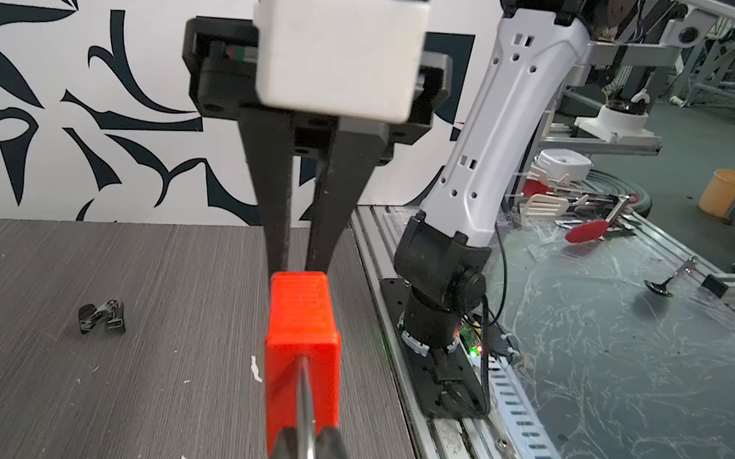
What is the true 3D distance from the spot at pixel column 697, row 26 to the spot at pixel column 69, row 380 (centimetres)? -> approx. 100.0 cm
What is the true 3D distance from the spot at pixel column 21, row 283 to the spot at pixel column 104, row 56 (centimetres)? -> approx. 32.6 cm
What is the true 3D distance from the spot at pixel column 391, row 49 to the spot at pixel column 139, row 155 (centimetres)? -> approx. 67.9 cm
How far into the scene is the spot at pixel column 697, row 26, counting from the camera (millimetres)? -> approx. 723 mm
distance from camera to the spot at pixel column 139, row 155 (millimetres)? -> approx. 622 mm
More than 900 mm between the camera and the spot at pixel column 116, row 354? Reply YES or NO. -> NO
